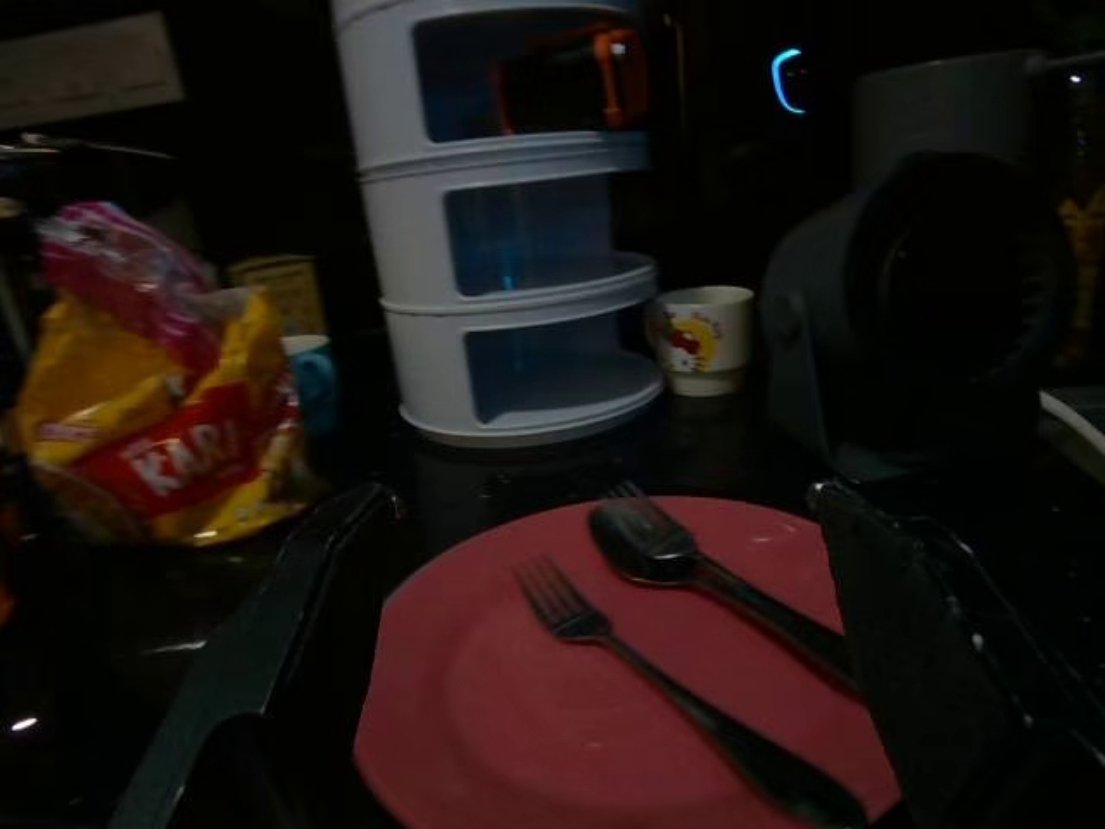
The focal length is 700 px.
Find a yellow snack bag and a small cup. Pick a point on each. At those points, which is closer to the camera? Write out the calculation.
Yellow snack bag: at (164, 432), depth ≈ 41.5 cm
Small cup: at (700, 337), depth ≈ 58.1 cm
Compare the depths: 41.5 < 58.1
Answer: yellow snack bag
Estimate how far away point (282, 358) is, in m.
0.470
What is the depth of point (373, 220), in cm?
53.5
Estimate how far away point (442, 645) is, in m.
0.286
